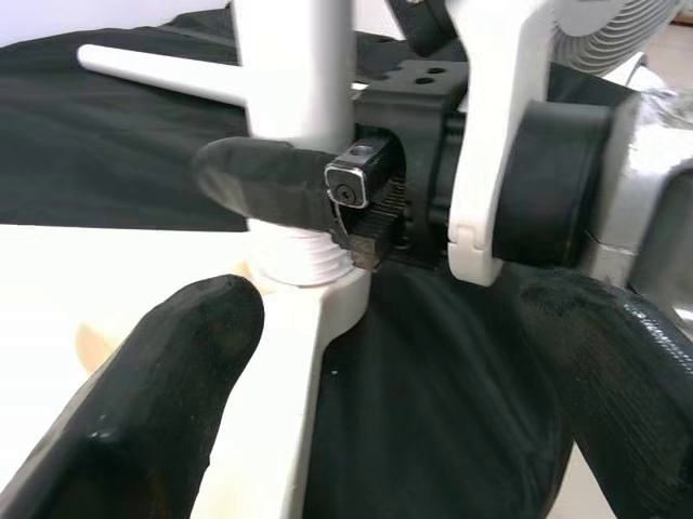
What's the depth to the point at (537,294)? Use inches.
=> I'd estimate 3.5 inches.
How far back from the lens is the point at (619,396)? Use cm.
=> Around 6.6 centimetres.
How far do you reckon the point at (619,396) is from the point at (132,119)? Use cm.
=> They're about 37.2 centimetres apart.
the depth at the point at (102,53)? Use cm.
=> The camera is 39.9 centimetres from the point at (102,53).
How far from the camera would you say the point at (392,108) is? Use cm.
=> It's 11.6 centimetres away.
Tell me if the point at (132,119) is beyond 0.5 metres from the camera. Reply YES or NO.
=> NO.
